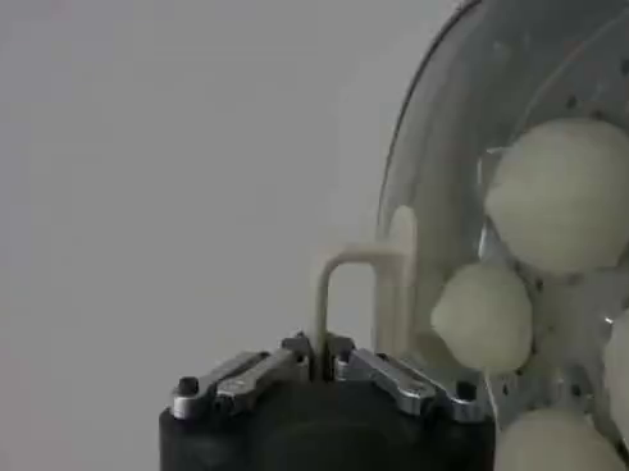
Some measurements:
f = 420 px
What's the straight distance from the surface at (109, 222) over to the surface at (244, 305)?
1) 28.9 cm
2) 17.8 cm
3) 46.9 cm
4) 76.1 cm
2)
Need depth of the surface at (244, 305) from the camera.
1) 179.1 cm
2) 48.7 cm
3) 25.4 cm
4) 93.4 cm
2)
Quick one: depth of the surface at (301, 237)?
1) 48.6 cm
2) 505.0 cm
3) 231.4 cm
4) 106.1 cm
1)
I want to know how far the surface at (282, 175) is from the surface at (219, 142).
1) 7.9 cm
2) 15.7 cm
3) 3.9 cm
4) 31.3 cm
1)
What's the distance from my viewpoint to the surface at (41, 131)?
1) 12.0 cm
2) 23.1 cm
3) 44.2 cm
3)
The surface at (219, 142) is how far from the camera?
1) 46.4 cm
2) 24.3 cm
1)
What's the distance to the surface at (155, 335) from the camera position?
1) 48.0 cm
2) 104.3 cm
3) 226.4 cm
1)
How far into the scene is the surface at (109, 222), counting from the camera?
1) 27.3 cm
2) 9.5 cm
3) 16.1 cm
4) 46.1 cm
4)
